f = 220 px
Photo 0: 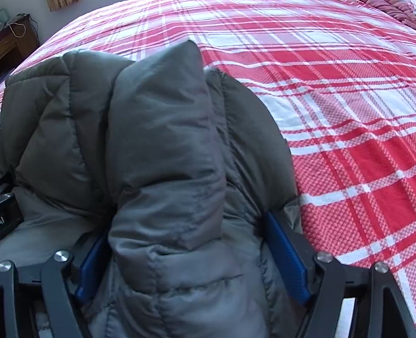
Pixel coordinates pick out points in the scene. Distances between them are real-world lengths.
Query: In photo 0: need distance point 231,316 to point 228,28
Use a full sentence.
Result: The straight-line distance between point 231,316 and point 228,28 is 36.3 centimeters.
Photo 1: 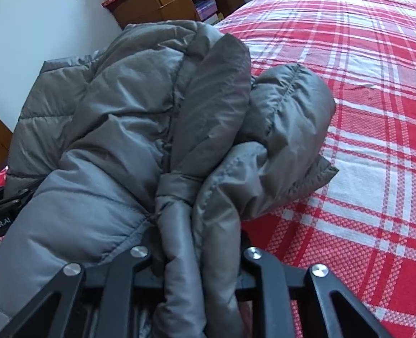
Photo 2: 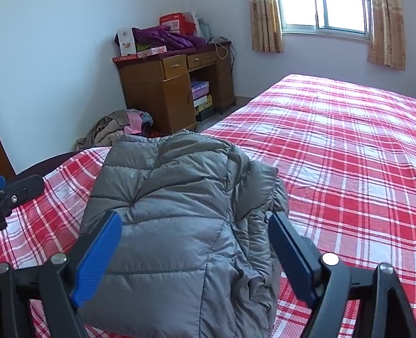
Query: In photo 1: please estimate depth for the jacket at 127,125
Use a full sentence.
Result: The camera is separated from the jacket at 127,125 by 12.3 centimeters.
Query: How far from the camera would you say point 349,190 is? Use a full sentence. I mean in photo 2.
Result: The distance between the lens and point 349,190 is 36.7 centimeters.
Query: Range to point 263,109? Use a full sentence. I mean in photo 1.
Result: From the lens, point 263,109 is about 11.0 centimeters away.
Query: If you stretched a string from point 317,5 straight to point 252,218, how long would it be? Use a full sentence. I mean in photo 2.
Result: The distance separating point 317,5 and point 252,218 is roughly 227.4 centimeters.
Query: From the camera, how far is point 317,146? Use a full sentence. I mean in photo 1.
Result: Point 317,146 sits 10.7 centimeters from the camera.
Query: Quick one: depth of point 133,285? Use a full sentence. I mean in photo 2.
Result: Measured from the camera, point 133,285 is 17.6 centimeters away.
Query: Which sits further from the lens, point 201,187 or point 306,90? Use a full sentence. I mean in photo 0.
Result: Seen from the camera, of point 306,90 and point 201,187 the further one is point 306,90.
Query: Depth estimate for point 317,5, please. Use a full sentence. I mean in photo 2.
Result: The estimated depth of point 317,5 from the camera is 149.4 centimeters.
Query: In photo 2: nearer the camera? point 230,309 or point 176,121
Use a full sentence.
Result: Comparing how far point 230,309 and point 176,121 are from the camera, the nearer is point 230,309.
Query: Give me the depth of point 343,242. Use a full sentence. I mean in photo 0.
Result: Point 343,242 has a depth from the camera of 10.2 centimeters.
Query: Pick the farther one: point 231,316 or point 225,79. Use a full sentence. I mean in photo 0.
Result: Between point 231,316 and point 225,79, the object deeper in the scene is point 225,79.
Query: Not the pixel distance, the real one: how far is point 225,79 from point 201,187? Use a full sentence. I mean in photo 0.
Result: The straight-line distance between point 225,79 and point 201,187 is 6.0 centimeters.
